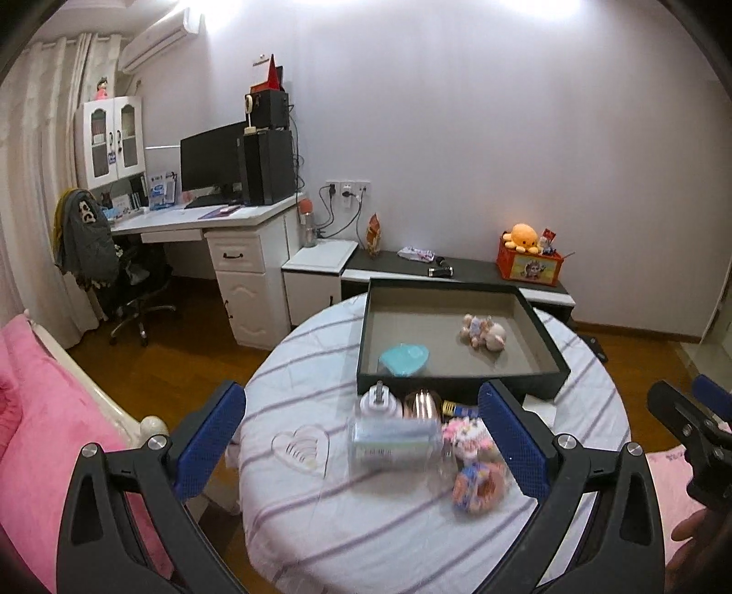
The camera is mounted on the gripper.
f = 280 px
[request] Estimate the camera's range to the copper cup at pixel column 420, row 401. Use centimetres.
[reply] Roughly 28.8 centimeters from the viewpoint.
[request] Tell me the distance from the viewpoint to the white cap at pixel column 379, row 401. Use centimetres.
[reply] 27.4 centimeters or so.
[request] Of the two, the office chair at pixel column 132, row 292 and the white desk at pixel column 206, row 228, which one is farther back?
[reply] The office chair, I'd say.
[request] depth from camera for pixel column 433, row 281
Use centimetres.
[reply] 48.9 centimeters.
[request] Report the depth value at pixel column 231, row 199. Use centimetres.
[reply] 134.7 centimeters or so.
